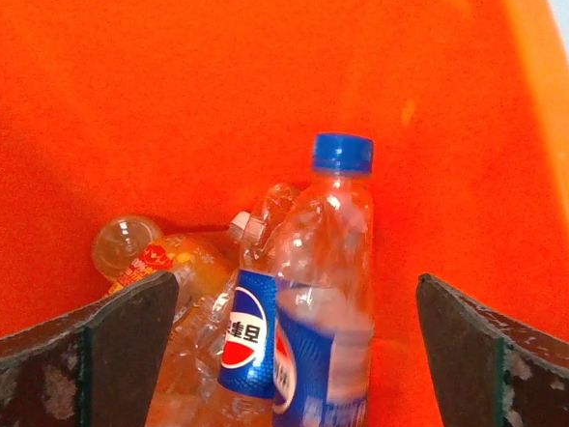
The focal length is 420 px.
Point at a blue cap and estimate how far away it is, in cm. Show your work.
Location: (343, 152)
Edge pixels: (341, 171), (344, 134)
Size in the image = sqrt((344 - 341)^2 + (171 - 134)^2) = 37 px
True size ≈ 2.0 cm
Depth = focal length * true size / size in the image = 420 * 2.0 / 37 = 22.7 cm
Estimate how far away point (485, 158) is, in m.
0.169
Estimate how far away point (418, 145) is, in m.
0.238
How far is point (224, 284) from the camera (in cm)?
30.0
